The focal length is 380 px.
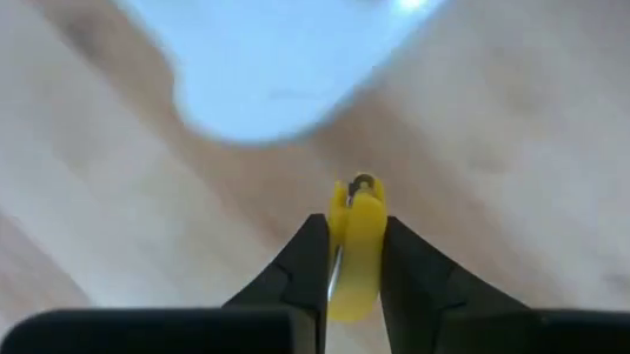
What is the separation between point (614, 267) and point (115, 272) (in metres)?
0.225

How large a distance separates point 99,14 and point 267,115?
8.8 centimetres

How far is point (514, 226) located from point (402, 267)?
0.107 m

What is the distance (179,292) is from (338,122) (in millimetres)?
113

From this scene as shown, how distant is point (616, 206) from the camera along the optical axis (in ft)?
0.500

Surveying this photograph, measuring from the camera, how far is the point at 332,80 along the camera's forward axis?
15.7 cm

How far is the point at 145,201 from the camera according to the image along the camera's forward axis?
0.182 m

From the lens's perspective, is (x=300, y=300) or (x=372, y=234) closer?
(x=300, y=300)

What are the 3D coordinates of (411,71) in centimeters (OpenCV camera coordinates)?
(3.9, -4.3, 15.4)

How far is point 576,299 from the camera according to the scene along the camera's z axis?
16.2 cm

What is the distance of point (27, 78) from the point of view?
0.587ft

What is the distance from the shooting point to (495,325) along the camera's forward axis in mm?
45

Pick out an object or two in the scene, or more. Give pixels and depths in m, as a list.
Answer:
- small yellow stapler remover (356, 246): 0.099 m

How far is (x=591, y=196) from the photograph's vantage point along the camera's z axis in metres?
0.153

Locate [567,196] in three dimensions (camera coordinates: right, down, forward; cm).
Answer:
(10.2, 0.8, 15.5)

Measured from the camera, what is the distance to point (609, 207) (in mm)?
153

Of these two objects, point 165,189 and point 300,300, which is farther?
point 165,189

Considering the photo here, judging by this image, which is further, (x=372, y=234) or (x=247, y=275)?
(x=247, y=275)
